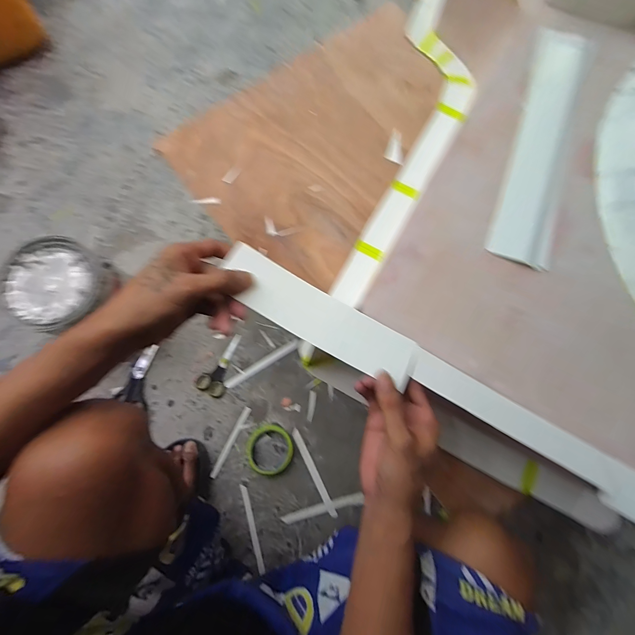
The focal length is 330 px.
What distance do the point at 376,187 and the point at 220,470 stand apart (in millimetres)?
626

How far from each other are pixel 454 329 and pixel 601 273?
0.564ft

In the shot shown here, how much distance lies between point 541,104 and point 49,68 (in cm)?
119.6

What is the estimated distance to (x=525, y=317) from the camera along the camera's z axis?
0.35m

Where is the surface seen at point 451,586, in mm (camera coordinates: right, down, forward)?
(130, 261, 317)

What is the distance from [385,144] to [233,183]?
272mm

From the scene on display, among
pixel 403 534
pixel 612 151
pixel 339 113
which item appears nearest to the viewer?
pixel 403 534

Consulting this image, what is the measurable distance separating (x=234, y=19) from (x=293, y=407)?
3.556 ft

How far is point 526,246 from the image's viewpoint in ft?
1.25

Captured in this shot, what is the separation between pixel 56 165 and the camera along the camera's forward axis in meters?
0.80

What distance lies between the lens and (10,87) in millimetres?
872

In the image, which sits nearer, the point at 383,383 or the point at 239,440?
the point at 383,383

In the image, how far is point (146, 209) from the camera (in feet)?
2.56

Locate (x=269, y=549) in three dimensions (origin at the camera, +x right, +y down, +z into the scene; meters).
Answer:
(-0.095, 0.460, 0.650)

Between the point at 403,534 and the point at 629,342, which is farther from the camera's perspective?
the point at 629,342

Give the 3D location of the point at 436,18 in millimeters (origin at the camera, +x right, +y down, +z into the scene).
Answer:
(220, -554, 606)

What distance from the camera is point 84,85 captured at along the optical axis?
83.1cm

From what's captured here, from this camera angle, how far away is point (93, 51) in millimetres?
919

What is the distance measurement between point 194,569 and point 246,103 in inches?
27.37

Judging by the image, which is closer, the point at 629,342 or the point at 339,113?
the point at 629,342

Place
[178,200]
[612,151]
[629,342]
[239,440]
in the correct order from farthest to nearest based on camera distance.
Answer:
[178,200]
[239,440]
[612,151]
[629,342]

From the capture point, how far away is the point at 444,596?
31.5cm

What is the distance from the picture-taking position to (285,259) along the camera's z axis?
0.52m
